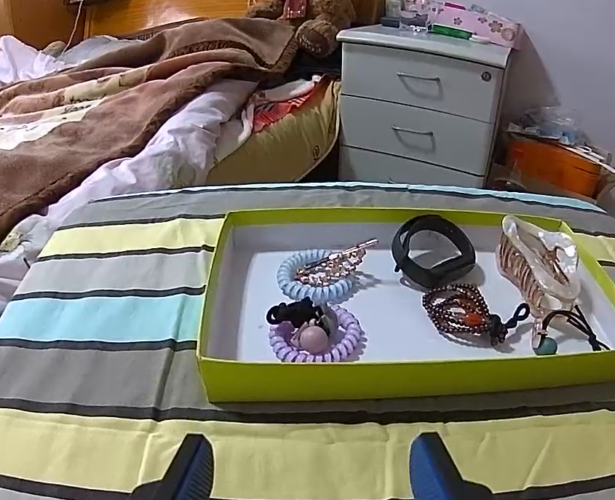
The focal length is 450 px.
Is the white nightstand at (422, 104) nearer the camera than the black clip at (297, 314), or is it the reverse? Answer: the black clip
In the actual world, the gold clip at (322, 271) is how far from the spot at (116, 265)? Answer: 0.162m
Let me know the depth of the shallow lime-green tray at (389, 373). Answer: 0.213m
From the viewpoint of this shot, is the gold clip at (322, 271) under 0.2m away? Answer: no
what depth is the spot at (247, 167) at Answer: 0.901m
